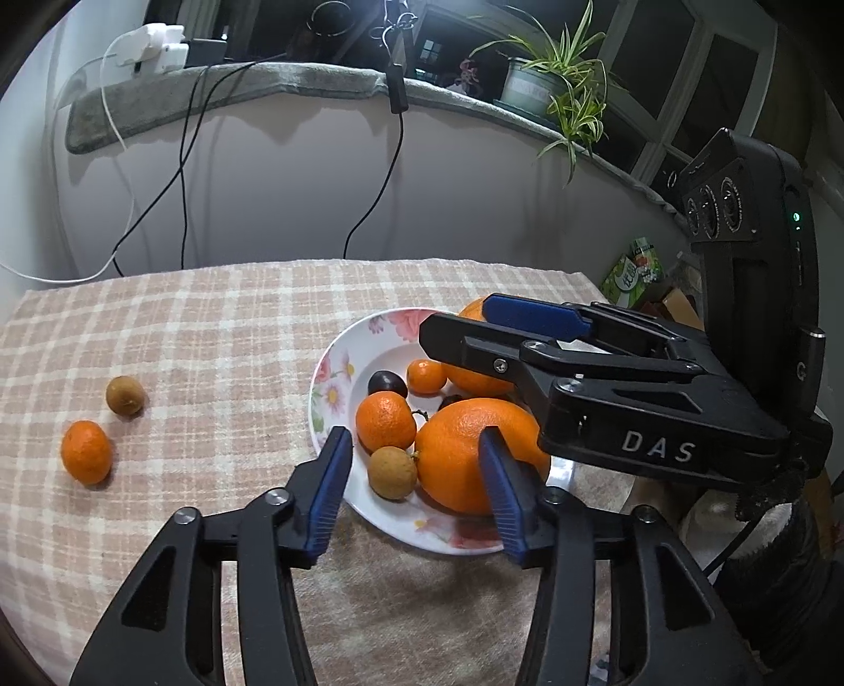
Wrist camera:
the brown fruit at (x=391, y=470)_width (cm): 2.4
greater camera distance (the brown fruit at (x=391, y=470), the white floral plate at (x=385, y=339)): white floral plate
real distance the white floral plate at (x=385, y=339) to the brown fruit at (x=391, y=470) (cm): 10.6
